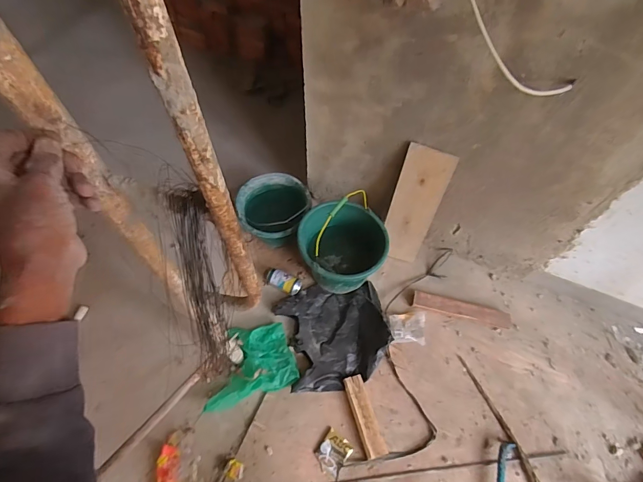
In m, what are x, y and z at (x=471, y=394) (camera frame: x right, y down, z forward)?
(0.485, 0.495, 1.209)

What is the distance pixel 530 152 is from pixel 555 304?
66.4 centimetres

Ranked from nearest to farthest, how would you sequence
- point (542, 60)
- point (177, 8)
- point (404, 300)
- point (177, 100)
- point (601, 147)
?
point (177, 100) → point (542, 60) → point (601, 147) → point (404, 300) → point (177, 8)

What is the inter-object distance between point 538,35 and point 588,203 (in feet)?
1.64

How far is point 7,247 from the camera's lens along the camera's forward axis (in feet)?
0.95

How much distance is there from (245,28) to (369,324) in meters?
1.54

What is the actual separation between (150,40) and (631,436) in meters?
1.58

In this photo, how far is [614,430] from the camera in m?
1.15

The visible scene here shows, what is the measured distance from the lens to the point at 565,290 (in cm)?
135.4

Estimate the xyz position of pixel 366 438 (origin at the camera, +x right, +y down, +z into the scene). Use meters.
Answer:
(0.135, 0.579, 1.119)

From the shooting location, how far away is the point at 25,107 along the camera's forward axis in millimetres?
380

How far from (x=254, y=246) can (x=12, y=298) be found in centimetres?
114.3

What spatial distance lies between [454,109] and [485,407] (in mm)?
906

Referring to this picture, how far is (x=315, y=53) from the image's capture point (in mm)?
1002

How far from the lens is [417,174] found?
3.808 ft

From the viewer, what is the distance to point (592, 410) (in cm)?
118.2

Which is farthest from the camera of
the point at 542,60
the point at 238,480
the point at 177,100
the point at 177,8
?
the point at 177,8

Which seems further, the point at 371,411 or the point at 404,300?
the point at 404,300

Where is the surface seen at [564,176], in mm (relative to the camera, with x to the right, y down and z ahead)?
(644, -170, 976)

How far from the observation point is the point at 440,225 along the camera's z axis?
1320mm

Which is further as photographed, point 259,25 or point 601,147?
point 259,25

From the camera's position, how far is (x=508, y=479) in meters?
1.08

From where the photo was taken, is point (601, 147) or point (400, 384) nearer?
point (601, 147)
